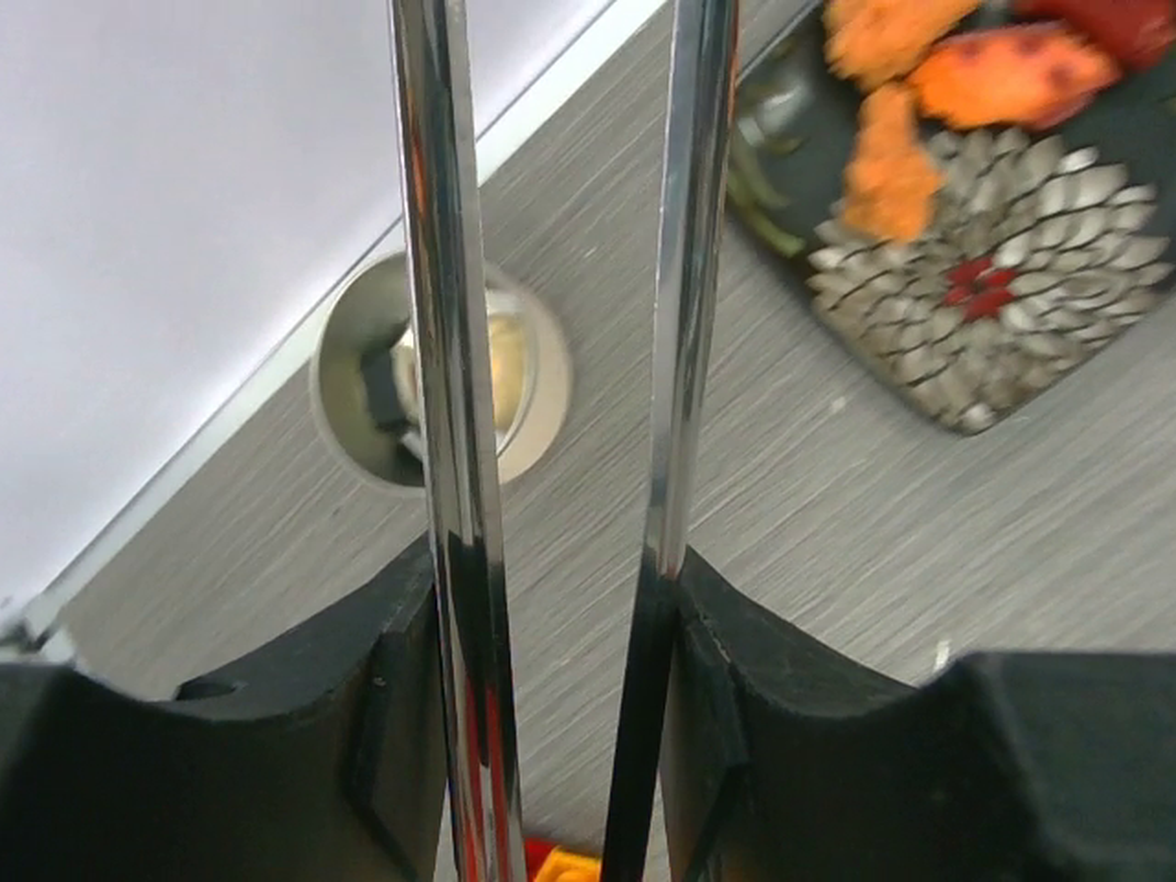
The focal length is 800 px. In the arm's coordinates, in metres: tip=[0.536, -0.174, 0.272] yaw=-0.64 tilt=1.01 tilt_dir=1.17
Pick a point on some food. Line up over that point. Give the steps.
Food: at (1017, 74)
Going straight down, the gripper lands at: (736, 528)
Error right in the image: about 0.122 m
Error up in the image: about 0.186 m
Image right, in the arm's axes = (cos(yaw), sin(yaw)) = (cos(-0.64), sin(-0.64)) = (0.802, -0.597)
Image up, in the arm's axes = (-sin(yaw), cos(yaw)) = (0.597, 0.802)
Move = error right * image right + error up * image up = 0.122 * (0.802, -0.597) + 0.186 * (0.597, 0.802) = (0.209, 0.076) m
Target = tip + move = (0.536, -0.174) + (0.209, 0.076) = (0.745, -0.098) m
Length of the move = sqrt(0.209^2 + 0.076^2) = 0.222 m
Lined up before moving (within 0.02 m)? 0.222 >= 0.02, so no
